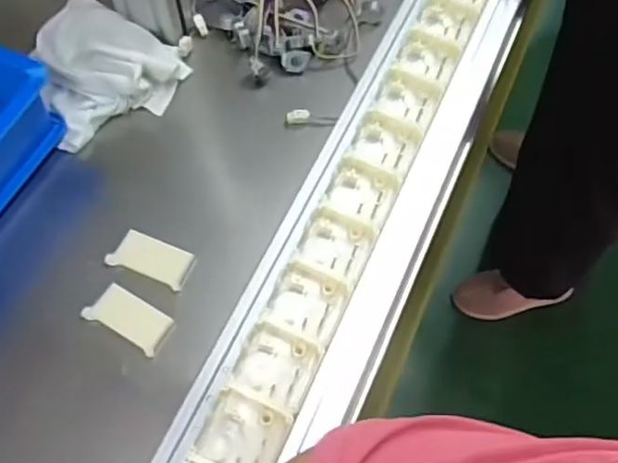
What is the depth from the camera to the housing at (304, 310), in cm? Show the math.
Edges: (274, 290), (338, 321)
Actual size across the view ≈ 5.1 cm
Apparent size = √((338 − 274)² + (321 − 290)²) = 71 px
Focal length ≈ 640 px
Depth = focal length × actual size ÷ apparent size = 640 × 5.1 ÷ 71 = 46.0 cm
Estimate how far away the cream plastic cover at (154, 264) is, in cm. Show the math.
Edges: (108, 253), (183, 283)
Actual size across the view ≈ 7.8 cm
Apparent size = √((183 − 108)² + (283 − 253)²) = 81 px
Depth = focal length × actual size ÷ apparent size = 640 × 7.8 ÷ 81 = 61.6 cm
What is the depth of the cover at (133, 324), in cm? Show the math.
Edges: (82, 310), (155, 354)
Actual size across the view ≈ 7.9 cm
Apparent size = √((155 − 82)² + (354 − 310)²) = 85 px
Depth = focal length × actual size ÷ apparent size = 640 × 7.9 ÷ 85 = 59.5 cm
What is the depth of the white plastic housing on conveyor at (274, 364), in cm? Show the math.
Edges: (241, 354), (309, 384)
Actual size across the view ≈ 5.0 cm
Apparent size = √((309 − 241)² + (384 − 354)²) = 74 px
Depth = focal length × actual size ÷ apparent size = 640 × 5.0 ÷ 74 = 43.2 cm
